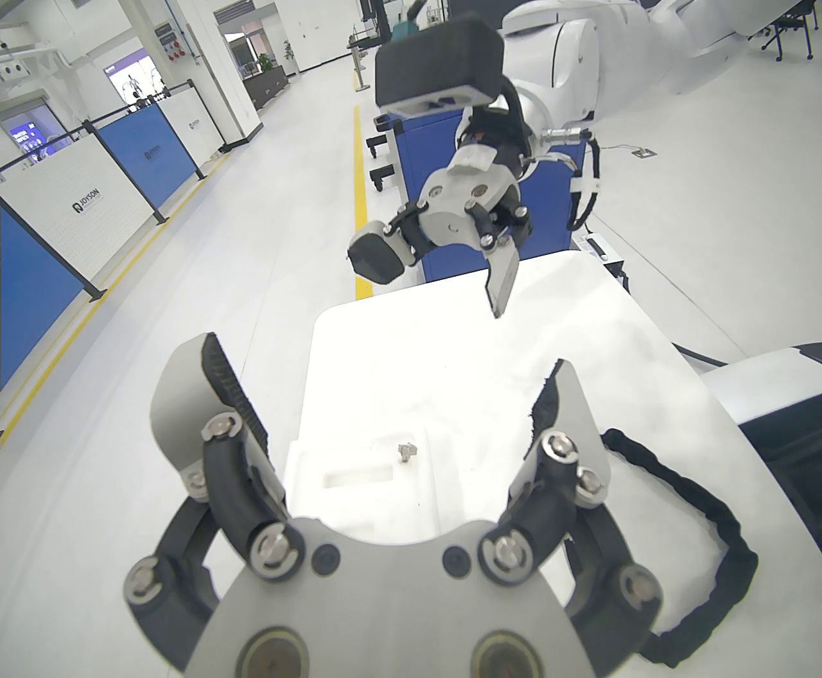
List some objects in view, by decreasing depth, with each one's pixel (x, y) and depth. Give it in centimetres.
- white barrier panel: [184, 111], 419.3 cm
- blue barrier panel: [143, 142], 348.3 cm
- white barrier panel: [78, 199], 262.6 cm
- small metal part: [406, 451], 39.7 cm
- small metal part: [230, 424], 8.4 cm
- small metal part: [141, 586], 5.9 cm
- small metal part: [638, 587], 5.8 cm
- small metal part: [456, 562], 5.7 cm
- small metal part: [325, 560], 5.6 cm
- small metal part: [508, 559], 5.5 cm
- small metal part: [272, 556], 5.4 cm
- small metal part: [278, 652], 4.5 cm

